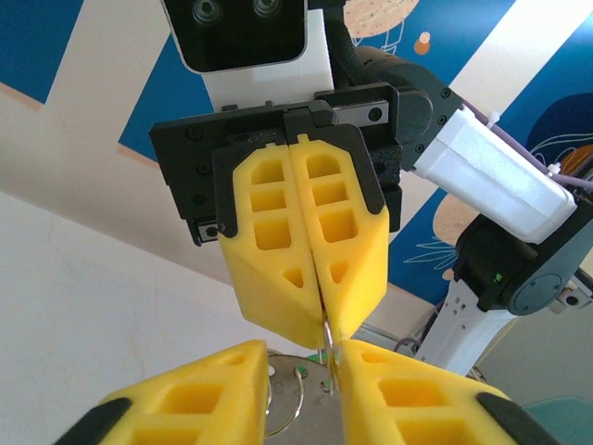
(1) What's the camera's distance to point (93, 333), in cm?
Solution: 44.5 cm
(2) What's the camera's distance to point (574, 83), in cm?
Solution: 64.8 cm
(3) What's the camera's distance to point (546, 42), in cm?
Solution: 60.5 cm
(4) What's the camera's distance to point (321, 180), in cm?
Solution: 11.4 cm
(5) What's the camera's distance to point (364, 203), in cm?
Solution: 10.8 cm
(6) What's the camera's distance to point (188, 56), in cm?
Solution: 11.9 cm
